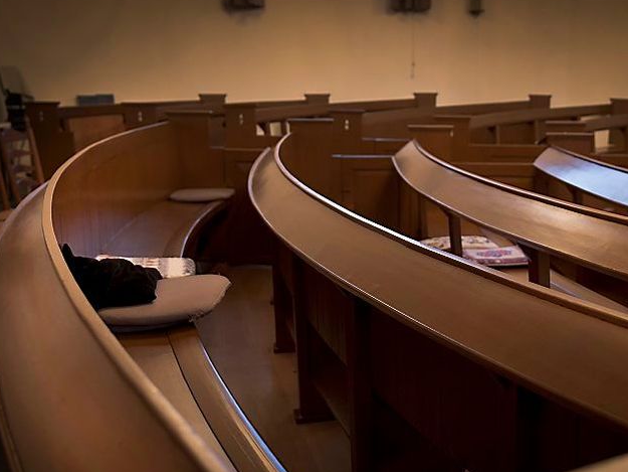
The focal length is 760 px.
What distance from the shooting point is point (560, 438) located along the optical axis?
1.38m

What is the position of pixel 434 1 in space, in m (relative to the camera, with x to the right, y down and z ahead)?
(1.83, -3.55, 11.48)

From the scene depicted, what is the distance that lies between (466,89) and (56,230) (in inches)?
383

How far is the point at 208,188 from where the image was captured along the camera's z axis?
6.03 meters

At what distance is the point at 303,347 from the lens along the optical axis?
123 inches

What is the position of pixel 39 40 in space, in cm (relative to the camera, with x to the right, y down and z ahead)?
(-342, -244, 998)

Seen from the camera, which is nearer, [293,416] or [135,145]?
[293,416]

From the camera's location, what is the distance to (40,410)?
1.21 metres

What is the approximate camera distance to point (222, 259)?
230 inches

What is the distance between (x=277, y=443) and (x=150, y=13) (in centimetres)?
865

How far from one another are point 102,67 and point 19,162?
201 centimetres

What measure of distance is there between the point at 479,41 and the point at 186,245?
28.3 feet

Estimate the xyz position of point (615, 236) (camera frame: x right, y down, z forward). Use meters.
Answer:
(0.88, 0.00, 2.15)

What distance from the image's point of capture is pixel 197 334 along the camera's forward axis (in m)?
2.44

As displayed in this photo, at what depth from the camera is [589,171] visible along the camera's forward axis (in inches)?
149

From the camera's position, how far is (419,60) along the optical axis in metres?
11.5

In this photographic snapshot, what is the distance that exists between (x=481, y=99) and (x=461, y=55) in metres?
0.73

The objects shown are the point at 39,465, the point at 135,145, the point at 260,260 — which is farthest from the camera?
the point at 260,260

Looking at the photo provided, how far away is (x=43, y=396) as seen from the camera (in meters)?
1.24

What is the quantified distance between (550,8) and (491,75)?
1422mm

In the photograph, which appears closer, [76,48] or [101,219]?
[101,219]

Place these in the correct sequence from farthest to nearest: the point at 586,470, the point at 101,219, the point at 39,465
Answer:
the point at 101,219 → the point at 39,465 → the point at 586,470

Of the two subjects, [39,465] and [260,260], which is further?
[260,260]
